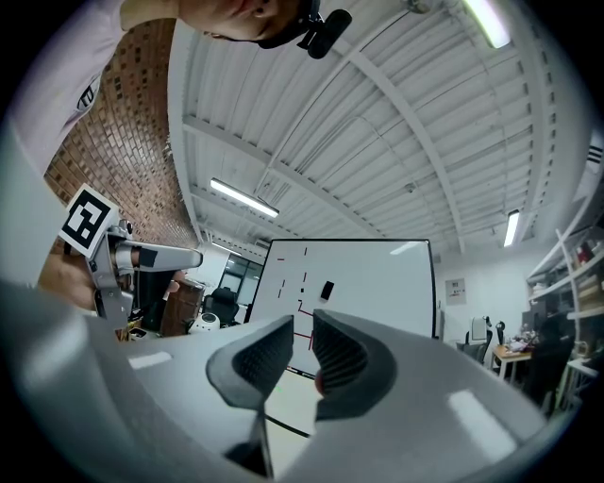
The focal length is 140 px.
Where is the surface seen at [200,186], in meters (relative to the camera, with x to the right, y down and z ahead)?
(-2.284, -1.221, 2.652)

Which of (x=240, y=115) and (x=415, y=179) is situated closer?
(x=240, y=115)

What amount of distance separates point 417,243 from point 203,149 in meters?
2.953

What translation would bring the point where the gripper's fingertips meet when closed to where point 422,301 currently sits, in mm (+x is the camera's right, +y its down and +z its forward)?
(655, 276, 503)

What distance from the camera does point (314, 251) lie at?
3.389 ft

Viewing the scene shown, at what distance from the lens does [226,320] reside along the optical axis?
174.2 cm

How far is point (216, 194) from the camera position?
9.425ft

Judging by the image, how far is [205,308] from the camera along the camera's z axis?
171.1 centimetres

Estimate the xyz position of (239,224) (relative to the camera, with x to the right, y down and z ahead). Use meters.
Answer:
(-1.804, -0.455, 3.797)

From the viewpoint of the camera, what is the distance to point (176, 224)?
255.2 centimetres

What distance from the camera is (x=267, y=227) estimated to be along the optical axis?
3.483 m

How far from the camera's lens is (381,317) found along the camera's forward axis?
2.178 feet

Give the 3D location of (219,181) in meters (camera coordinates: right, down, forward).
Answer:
(-1.258, -0.894, 1.867)

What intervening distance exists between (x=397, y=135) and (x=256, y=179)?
84.69 inches

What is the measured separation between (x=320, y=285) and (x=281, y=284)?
0.292 meters

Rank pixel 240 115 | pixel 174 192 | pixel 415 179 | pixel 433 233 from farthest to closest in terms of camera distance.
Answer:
pixel 433 233 > pixel 174 192 > pixel 415 179 > pixel 240 115

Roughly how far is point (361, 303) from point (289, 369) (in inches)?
22.91

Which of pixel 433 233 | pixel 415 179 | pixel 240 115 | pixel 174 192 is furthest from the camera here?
pixel 433 233

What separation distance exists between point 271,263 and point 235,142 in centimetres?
165.7

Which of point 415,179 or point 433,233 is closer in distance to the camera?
point 415,179

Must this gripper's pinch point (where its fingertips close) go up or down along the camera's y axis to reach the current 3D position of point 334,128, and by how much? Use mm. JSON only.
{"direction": "up", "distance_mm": 1299}

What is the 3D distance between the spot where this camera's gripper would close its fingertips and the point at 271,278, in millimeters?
1015

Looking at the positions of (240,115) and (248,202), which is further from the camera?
(248,202)

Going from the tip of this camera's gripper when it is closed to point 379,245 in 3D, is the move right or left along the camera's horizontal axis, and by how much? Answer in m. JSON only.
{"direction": "right", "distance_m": 0.505}

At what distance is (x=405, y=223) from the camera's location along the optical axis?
2.410 m

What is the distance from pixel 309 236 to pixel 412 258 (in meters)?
3.142

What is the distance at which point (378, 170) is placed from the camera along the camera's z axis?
1.643 meters
